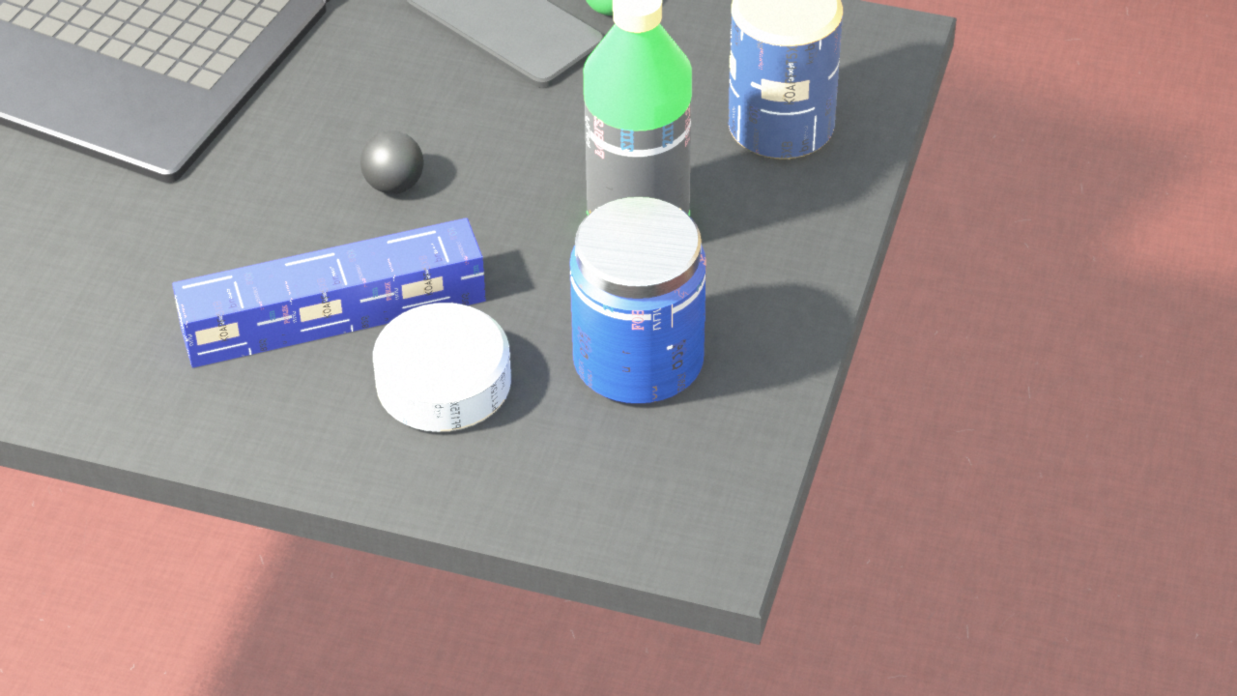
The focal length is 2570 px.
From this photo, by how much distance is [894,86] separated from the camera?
1.820 meters

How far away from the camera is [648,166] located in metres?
1.645

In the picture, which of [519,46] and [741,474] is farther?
[519,46]

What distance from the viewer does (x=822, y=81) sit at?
5.657ft

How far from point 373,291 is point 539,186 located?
0.170m

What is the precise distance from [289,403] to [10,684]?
113.3cm

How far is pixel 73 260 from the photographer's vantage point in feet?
5.604

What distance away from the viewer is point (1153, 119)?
3198 millimetres

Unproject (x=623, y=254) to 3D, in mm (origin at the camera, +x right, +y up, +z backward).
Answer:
(3, 56, -1552)

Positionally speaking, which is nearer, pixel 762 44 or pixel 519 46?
pixel 762 44

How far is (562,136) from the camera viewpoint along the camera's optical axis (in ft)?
5.863

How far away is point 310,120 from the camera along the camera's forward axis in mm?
1801

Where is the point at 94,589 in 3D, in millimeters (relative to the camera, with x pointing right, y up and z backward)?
(-554, -255, -2711)

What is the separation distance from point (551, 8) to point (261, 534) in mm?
1051

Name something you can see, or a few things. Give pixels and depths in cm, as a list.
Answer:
- box (328,292): 162.9 cm
- bottle (638,111): 161.0 cm

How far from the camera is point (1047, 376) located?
290.5 centimetres

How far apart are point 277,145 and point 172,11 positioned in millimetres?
157

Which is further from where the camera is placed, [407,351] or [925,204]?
[925,204]
